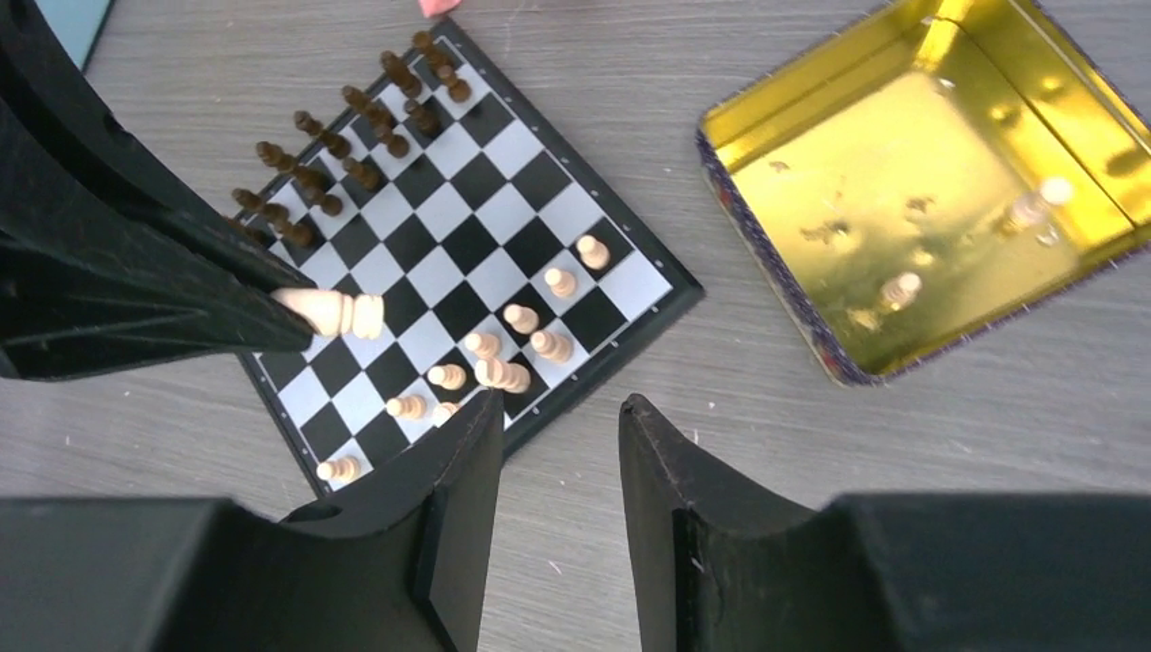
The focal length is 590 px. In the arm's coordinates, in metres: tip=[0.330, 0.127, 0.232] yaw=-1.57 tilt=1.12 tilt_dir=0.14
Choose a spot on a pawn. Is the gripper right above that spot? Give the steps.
Pawn: at (593, 251)
Spot straight below the gripper: (658, 440)
Error right in the picture ~ -0.029 m
Error up in the picture ~ 0.107 m
Picture right, in the arm's axes = (cos(yaw), sin(yaw)) = (cos(-1.57), sin(-1.57)) = (0.001, -1.000)
Picture up, in the arm's axes = (-sin(yaw), cos(yaw)) = (1.000, 0.001)
Move = error right * picture right + error up * picture up = -0.029 * (0.001, -1.000) + 0.107 * (1.000, 0.001) = (0.107, 0.029) m
Goal = tip + move = (0.330, 0.127) + (0.107, 0.029) = (0.437, 0.156) m
Distance to move = sqrt(0.107**2 + 0.029**2) = 0.111 m
Lined up (within 0.02 m)? 0.111 >= 0.02, so no
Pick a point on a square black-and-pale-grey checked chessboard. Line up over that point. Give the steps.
Square black-and-pale-grey checked chessboard: at (449, 241)
Spot straight below the gripper: (658, 440)
Error right in the picture ~ -0.132 m
Error up in the picture ~ 0.132 m
Picture right, in the arm's axes = (cos(yaw), sin(yaw)) = (cos(-1.57), sin(-1.57)) = (0.001, -1.000)
Picture up, in the arm's axes = (-sin(yaw), cos(yaw)) = (1.000, 0.001)
Move = error right * picture right + error up * picture up = -0.132 * (0.001, -1.000) + 0.132 * (1.000, 0.001) = (0.132, 0.132) m
Goal = tip + move = (0.330, 0.127) + (0.132, 0.132) = (0.462, 0.259) m
Distance to move = sqrt(0.132**2 + 0.132**2) = 0.187 m
Lined up before moving (within 0.02 m)? 0.187 >= 0.02, so no
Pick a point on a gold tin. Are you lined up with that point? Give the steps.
Gold tin: at (929, 170)
Spot straight below the gripper: (658, 440)
Error right in the picture ~ 0.162 m
Error up in the picture ~ 0.149 m
Picture right, in the arm's axes = (cos(yaw), sin(yaw)) = (cos(-1.57), sin(-1.57)) = (0.001, -1.000)
Picture up, in the arm's axes = (-sin(yaw), cos(yaw)) = (1.000, 0.001)
Move = error right * picture right + error up * picture up = 0.162 * (0.001, -1.000) + 0.149 * (1.000, 0.001) = (0.149, -0.162) m
Goal = tip + move = (0.330, 0.127) + (0.149, -0.162) = (0.479, -0.035) m
Distance to move = sqrt(0.149**2 + (-0.162)**2) = 0.220 m
Lined up (within 0.02 m)? 0.220 >= 0.02, so no
